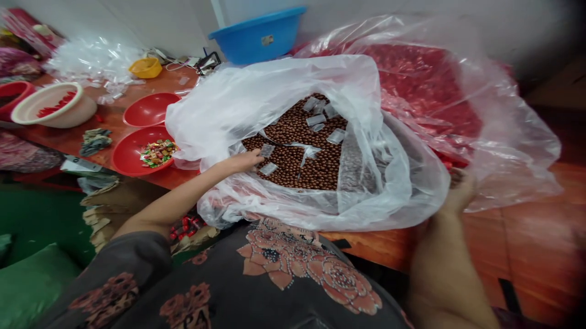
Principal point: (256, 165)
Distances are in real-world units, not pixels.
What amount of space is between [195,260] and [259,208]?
20.6cm

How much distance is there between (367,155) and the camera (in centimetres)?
32.3

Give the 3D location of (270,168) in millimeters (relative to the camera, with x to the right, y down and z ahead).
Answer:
(44, 14, 454)

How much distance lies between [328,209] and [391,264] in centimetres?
20.5

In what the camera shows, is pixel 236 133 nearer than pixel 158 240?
No

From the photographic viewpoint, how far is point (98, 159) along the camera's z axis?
2.018ft

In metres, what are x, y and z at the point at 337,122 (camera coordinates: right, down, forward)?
(0.237, -0.163, 0.419)

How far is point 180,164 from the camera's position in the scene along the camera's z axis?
0.494m

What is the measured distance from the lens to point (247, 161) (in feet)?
1.213

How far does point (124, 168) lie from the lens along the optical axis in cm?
48.6

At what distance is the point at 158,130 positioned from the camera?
515 millimetres

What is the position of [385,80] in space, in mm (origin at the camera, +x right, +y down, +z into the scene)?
(441, -381, 491)

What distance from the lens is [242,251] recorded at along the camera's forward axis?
0.193 m

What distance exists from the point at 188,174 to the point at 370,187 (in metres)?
0.544

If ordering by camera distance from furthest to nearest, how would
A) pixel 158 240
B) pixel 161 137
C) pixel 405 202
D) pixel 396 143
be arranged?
pixel 161 137
pixel 396 143
pixel 405 202
pixel 158 240

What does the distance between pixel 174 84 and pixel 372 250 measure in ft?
3.781

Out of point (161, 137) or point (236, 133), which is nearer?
point (236, 133)

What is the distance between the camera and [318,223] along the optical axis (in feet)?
1.126

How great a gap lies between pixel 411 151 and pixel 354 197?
0.198 metres

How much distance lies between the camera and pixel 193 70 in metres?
0.774

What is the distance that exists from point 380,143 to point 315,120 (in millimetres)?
189

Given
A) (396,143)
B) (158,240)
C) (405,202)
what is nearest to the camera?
(158,240)

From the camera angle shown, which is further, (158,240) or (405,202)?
(405,202)
